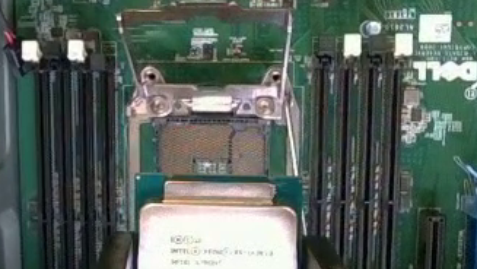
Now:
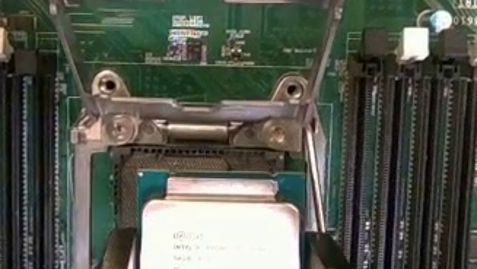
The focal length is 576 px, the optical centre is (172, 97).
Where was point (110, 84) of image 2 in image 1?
[151, 75]
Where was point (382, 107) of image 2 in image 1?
[337, 88]
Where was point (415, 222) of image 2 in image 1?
[361, 167]
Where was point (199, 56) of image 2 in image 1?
[211, 55]
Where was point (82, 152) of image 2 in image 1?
[133, 122]
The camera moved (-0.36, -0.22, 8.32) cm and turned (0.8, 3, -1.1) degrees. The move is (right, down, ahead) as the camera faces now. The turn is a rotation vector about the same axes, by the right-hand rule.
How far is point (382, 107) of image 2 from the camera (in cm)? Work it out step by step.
In image 1: (337, 88)
Lens distortion: small
With the camera's turn undone = (337, 88) rotated by (-0.8, -3, 1.1) degrees = (305, 99)
Shift in x = 305 − 382 = -77 px
Pixels from centre = 305 − 172 = 133 px
Depth = (focal length × move right − pixels from centre × move ahead) ÷ shift = (576 × (-0.36) − 133 × 8.32) ÷ (-77) = (-207.36 − 1106.56) ÷ (-77) = -1313.92 ÷ (-77) = 17.1 cm
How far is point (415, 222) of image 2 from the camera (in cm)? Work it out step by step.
In image 1: (361, 167)
Lens distortion: small
With the camera's turn undone = (361, 167) rotated by (-0.8, -3, 1.1) degrees = (327, 177)
Shift in x = 327 − 415 = -88 px
Pixels from centre = 327 − 172 = 155 px
Depth = (focal length × move right − pixels from centre × move ahead) ÷ shift = (576 × (-0.36) − 155 × 8.32) ÷ (-88) = (-207.36 − 1289.6) ÷ (-88) = -1496.96 ÷ (-88) = 17.0 cm
